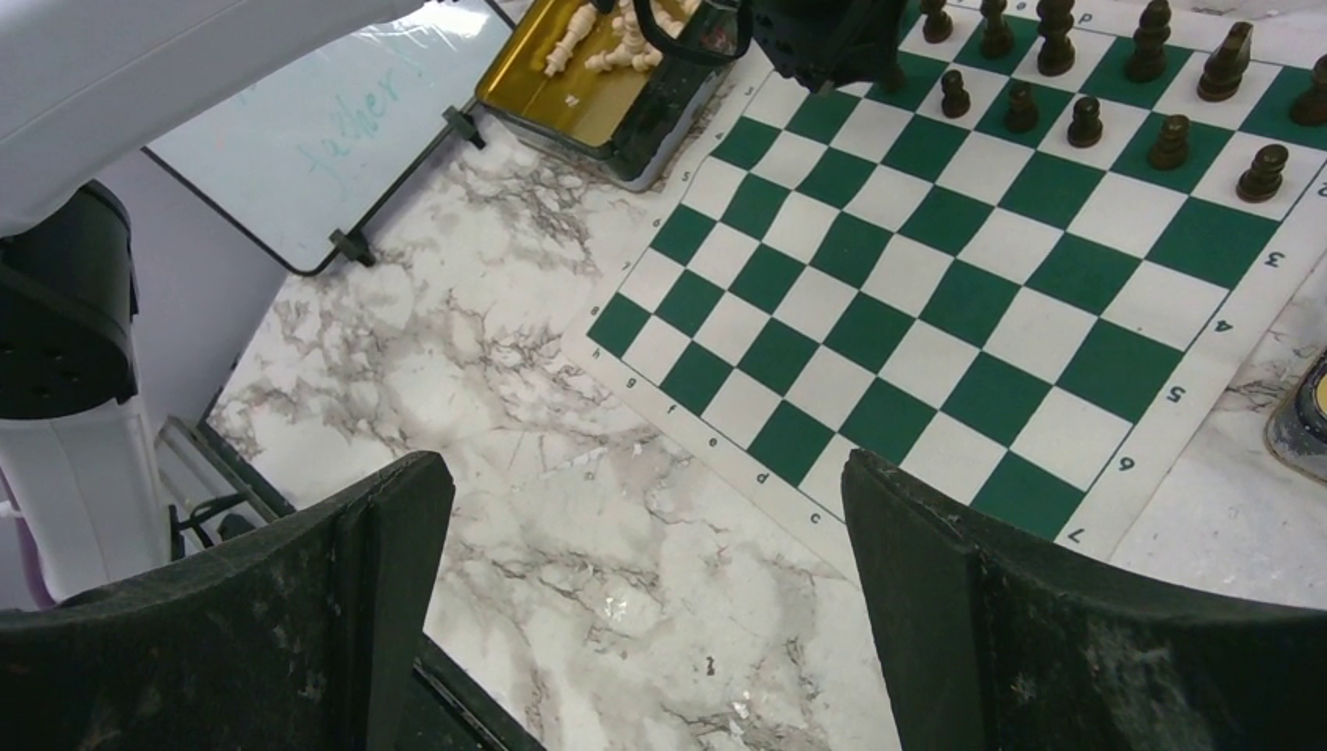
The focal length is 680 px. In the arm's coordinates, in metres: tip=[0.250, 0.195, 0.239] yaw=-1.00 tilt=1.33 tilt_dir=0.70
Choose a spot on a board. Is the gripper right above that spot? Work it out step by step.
Board: at (938, 290)
Going straight down, the gripper lands at: (873, 584)
Gap right in the picture ≈ 0.054 m
Gap up in the picture ≈ 0.147 m
Picture right, in the arm's axes = (cos(yaw), sin(yaw)) = (cos(-1.00), sin(-1.00)) = (0.540, -0.841)
Picture up, in the arm's axes = (-sin(yaw), cos(yaw)) = (0.841, 0.540)
Move = gap right · picture right + gap up · picture up = 0.054 · (0.540, -0.841) + 0.147 · (0.841, 0.540) = (0.153, 0.034) m
New position = tip + move = (0.250, 0.195) + (0.153, 0.034) = (0.403, 0.229) m
Distance to move = √(0.153² + 0.034²) = 0.157 m
Lined up (within 0.02 m)? 0.157 ≥ 0.02, so no
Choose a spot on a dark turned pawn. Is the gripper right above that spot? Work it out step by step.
Dark turned pawn: at (1168, 155)
Going straight down, the gripper lands at: (873, 584)
Gap right in the picture ≈ 0.166 m
Gap up in the picture ≈ 0.183 m
Picture right, in the arm's axes = (cos(yaw), sin(yaw)) = (cos(-1.00), sin(-1.00)) = (0.540, -0.841)
Picture up, in the arm's axes = (-sin(yaw), cos(yaw)) = (0.841, 0.540)
Move = gap right · picture right + gap up · picture up = 0.166 · (0.540, -0.841) + 0.183 · (0.841, 0.540) = (0.244, -0.041) m
New position = tip + move = (0.250, 0.195) + (0.244, -0.041) = (0.494, 0.154) m
Distance to move = √(0.244² + (-0.041)²) = 0.247 m
Lined up (within 0.02 m)? 0.247 ≥ 0.02, so no
